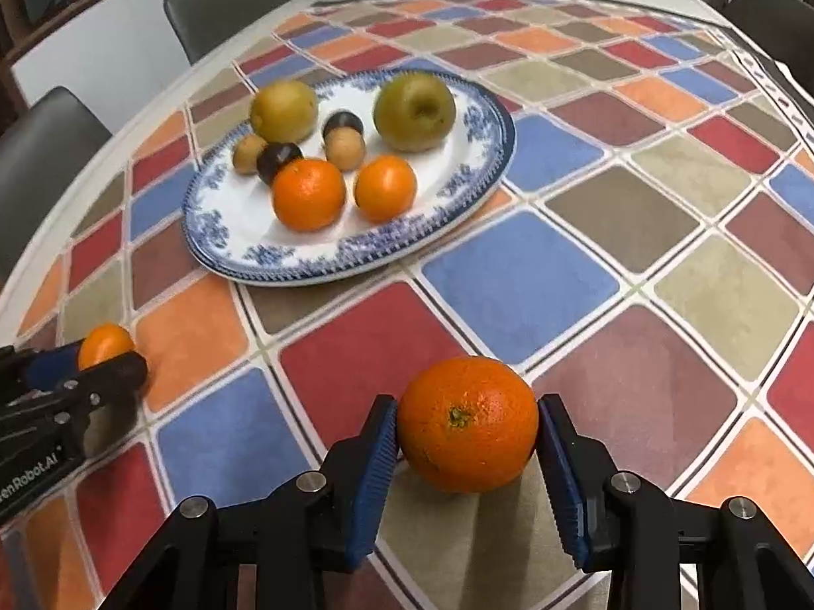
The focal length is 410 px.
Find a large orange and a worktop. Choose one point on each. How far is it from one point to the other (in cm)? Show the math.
Large orange: at (468, 426), depth ≈ 10.0 cm
Worktop: at (693, 211), depth ≈ 20.7 cm
Offset across the image ≈ 15.5 cm
Depth offset = 20.7 - 10.0 = 10.7 cm
Total distance = √(offset across the image² + depth offset²) = √(15.5² + 10.7²) = 18.8 cm
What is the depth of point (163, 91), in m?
0.409
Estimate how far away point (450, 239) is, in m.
0.200
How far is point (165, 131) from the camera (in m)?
0.321
